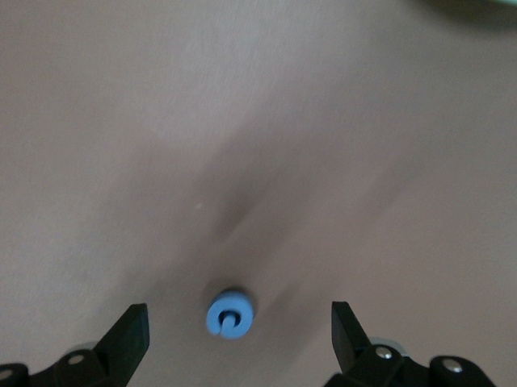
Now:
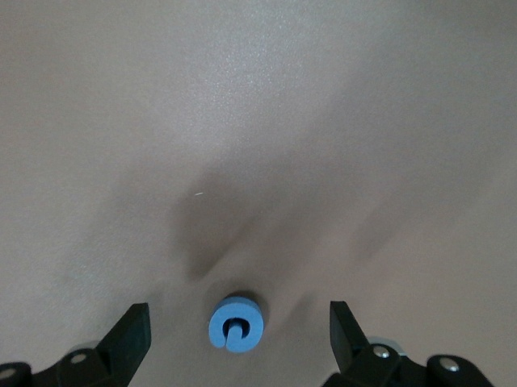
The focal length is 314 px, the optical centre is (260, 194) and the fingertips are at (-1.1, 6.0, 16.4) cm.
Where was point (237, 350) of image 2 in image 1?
[230, 336]
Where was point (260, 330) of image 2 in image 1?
[250, 319]
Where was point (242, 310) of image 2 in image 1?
[235, 302]
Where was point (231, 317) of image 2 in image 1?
[225, 309]
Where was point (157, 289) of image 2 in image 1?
[155, 278]
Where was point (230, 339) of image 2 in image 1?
[224, 327]
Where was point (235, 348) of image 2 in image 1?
[228, 335]
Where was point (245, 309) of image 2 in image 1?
[237, 302]
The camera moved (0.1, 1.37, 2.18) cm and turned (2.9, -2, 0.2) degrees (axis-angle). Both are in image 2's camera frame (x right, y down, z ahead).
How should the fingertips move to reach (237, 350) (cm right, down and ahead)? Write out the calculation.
Same point in image 1: (230, 336)
Lens distortion: small
Without the rotation = (230, 336) rotated by (-2.9, 2, -0.2) degrees = (241, 355)
Parallax in y = 355 − 350 = 5 px, too small to triangulate
Depth ≈ 18.0 cm
Right of the camera = (x − centre x) × depth / focal length = (237 − 260) × 18.0 / 314 = -1.3 cm
Down from the camera = (y − centre y) × depth / focal length = (350 − 194) × 18.0 / 314 = 8.9 cm
From the fingertips = (right, down, depth) − fingertips = (-1.3, 8.9, 18.0) − (-1.1, 6.0, 16.4) = (-0.2, 2.9, 1.6) cm
Would closing now pinch that exact spot? no
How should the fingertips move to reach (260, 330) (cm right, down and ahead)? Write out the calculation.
Same point in image 1: (250, 319)
Lens distortion: small
Without the rotation = (250, 319) rotated by (-2.9, 2, -0.2) degrees = (261, 338)
Parallax in y = 338 − 330 = 8 px, too small to triangulate
Depth ≈ 17.8 cm
Right of the camera = (x − centre x) × depth / focal length = (260 − 260) × 17.8 / 314 = 0.0 cm
Down from the camera = (y − centre y) × depth / focal length = (330 − 194) × 17.8 / 314 = 7.7 cm
From the fingertips = (right, down, depth) − fingertips = (0.0, 7.7, 17.8) − (-1.1, 6.0, 16.4) = (1.1, 1.7, 1.4) cm
Would closing now pinch that exact spot? no
